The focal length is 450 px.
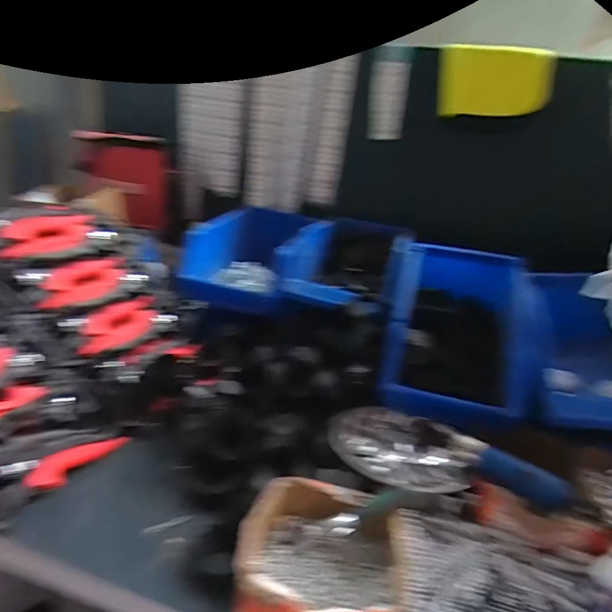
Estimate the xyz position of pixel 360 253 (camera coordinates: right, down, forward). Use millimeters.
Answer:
(130, -124, 1063)

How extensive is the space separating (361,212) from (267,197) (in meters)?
0.246

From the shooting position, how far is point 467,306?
0.841 meters

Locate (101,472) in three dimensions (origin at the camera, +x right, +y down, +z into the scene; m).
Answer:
(-0.268, 0.219, 0.588)

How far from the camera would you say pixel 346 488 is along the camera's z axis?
0.523 m

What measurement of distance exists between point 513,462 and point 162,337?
0.583 m

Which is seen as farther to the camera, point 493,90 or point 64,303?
point 493,90

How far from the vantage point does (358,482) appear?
54.0 cm

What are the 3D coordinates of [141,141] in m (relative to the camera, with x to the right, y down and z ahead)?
(-0.398, -0.399, 1.085)

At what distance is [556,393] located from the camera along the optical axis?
2.090 feet

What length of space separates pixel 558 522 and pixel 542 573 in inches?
2.51

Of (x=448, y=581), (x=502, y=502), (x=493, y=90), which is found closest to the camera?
(x=448, y=581)

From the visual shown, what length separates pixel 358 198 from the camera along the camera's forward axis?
111.1cm

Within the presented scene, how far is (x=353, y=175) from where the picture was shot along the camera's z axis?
1096 millimetres

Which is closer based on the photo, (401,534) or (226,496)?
(401,534)

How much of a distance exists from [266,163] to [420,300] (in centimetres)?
55.9

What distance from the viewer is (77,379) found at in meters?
0.657

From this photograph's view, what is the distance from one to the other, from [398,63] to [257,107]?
350mm

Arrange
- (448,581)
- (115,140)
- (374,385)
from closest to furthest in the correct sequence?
(448,581), (374,385), (115,140)

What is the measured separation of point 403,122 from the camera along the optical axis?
99.9 centimetres

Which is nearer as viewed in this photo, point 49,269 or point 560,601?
point 560,601

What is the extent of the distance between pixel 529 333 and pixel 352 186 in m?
0.582

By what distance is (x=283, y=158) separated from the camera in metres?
1.123
